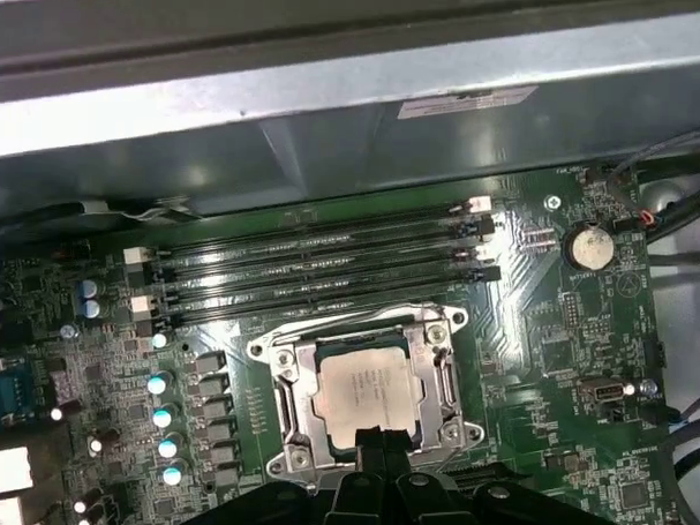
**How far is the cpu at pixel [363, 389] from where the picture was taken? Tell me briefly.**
0.205 m from the camera.

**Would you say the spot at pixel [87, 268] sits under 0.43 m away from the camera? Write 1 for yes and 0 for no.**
1

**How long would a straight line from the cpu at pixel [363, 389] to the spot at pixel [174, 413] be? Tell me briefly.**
Approximately 0.088 m.

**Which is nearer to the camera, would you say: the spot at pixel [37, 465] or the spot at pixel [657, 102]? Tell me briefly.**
I'd say the spot at pixel [657, 102].

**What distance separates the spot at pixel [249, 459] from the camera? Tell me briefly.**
About 0.212 m from the camera.

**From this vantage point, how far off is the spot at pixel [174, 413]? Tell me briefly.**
The depth is 0.208 m.

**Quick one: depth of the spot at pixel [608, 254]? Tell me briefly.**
It's about 0.212 m away.

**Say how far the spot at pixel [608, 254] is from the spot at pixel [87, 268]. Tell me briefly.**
My estimate is 0.242 m.

